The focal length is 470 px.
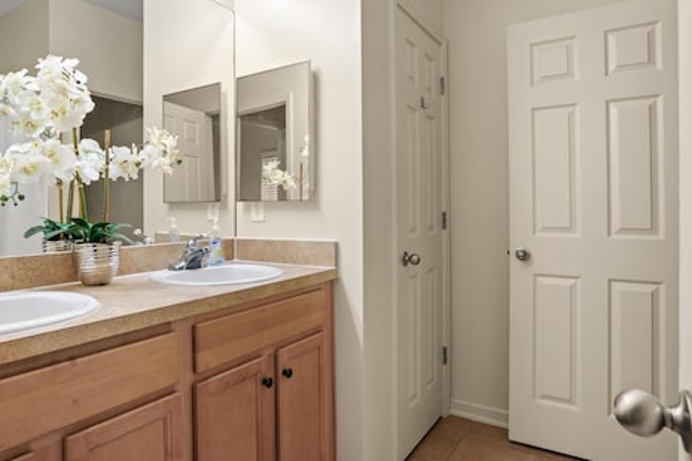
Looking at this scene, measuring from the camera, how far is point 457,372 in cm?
271

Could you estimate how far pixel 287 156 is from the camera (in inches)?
76.0

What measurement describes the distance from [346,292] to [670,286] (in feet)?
4.45

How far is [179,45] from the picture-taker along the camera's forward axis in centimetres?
193

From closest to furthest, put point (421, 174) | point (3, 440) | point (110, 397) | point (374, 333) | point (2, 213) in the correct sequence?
point (3, 440)
point (110, 397)
point (2, 213)
point (374, 333)
point (421, 174)

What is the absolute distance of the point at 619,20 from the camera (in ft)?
6.95

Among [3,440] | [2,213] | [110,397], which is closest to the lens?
[3,440]

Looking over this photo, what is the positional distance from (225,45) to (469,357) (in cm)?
206

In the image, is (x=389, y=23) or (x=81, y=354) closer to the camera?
(x=81, y=354)

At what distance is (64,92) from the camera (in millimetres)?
1332

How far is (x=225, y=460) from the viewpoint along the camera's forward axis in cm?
131

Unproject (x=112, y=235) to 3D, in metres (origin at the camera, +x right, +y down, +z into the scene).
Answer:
(-0.79, 0.02, 1.51)

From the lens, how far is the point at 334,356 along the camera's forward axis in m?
1.84

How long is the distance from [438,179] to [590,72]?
82cm

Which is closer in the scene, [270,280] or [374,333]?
[270,280]

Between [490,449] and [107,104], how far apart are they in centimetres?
225

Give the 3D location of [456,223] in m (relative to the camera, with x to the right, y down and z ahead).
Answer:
(0.60, -0.04, 2.70)

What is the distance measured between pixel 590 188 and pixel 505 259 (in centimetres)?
56

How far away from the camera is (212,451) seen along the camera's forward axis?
127cm

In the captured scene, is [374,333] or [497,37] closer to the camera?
[374,333]

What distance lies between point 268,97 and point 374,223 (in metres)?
0.71

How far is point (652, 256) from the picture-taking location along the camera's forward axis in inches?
83.3

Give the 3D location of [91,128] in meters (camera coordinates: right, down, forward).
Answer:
(-0.88, -0.35, 1.52)
